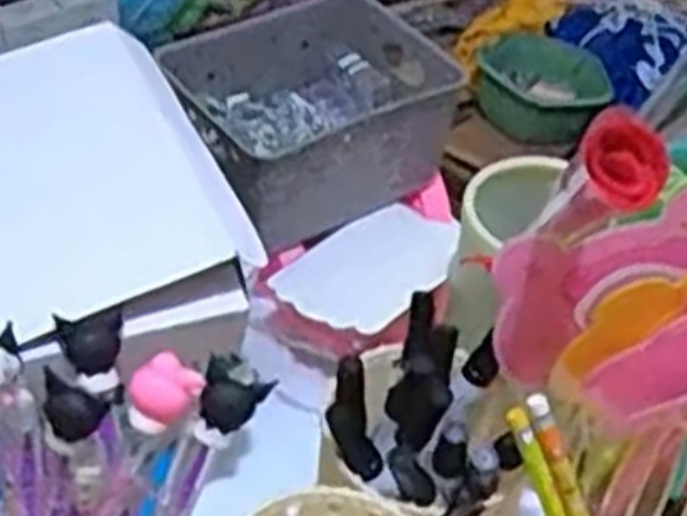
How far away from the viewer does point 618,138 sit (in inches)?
13.93

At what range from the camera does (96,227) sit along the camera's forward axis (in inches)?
22.57

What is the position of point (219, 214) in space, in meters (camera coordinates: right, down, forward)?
(-0.062, -0.022, 0.590)

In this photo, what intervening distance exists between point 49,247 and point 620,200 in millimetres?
310

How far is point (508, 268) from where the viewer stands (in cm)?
45.9

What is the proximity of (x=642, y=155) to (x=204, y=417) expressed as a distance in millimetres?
173

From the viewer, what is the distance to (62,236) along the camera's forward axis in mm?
569

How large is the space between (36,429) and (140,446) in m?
0.038

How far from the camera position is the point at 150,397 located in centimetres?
41.2

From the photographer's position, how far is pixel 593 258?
457 mm

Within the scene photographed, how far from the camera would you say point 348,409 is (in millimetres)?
451

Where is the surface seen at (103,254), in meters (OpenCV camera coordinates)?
(-0.118, -0.002, 0.581)

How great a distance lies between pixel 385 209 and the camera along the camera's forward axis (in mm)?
657

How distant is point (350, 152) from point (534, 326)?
0.571 ft

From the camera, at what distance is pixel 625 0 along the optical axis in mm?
1959

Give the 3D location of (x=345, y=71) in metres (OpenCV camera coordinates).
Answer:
(0.001, -0.108, 0.688)
